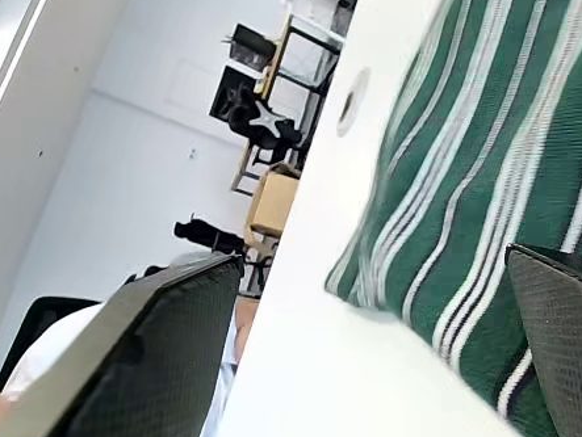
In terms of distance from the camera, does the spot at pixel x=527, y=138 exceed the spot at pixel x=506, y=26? nope
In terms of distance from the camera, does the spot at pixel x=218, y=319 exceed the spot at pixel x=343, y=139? nope
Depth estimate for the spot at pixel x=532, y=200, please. The spot at pixel x=532, y=200 sits about 11.9 centimeters away.
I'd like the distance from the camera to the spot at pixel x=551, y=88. 13.1 centimeters from the camera.
